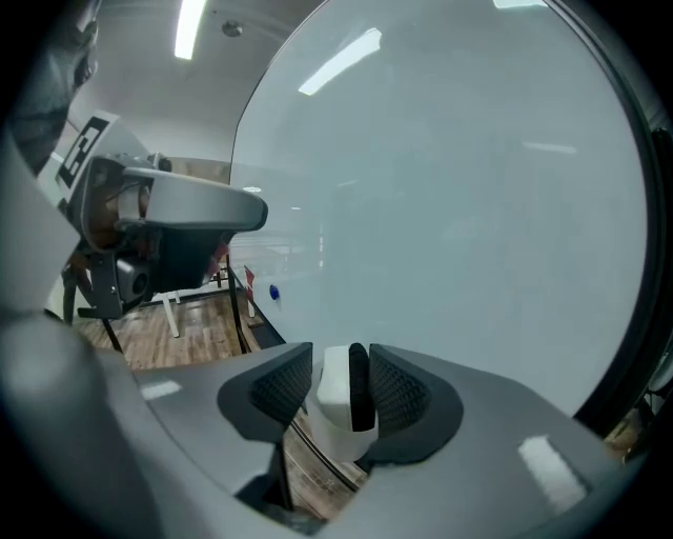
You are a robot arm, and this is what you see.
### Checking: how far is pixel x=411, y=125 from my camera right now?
9.0 cm

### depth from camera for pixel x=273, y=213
27.2 cm

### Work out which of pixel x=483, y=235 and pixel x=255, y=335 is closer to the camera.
pixel x=483, y=235

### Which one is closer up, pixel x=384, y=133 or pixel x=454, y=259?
pixel x=454, y=259

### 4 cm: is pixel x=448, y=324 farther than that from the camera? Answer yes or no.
yes

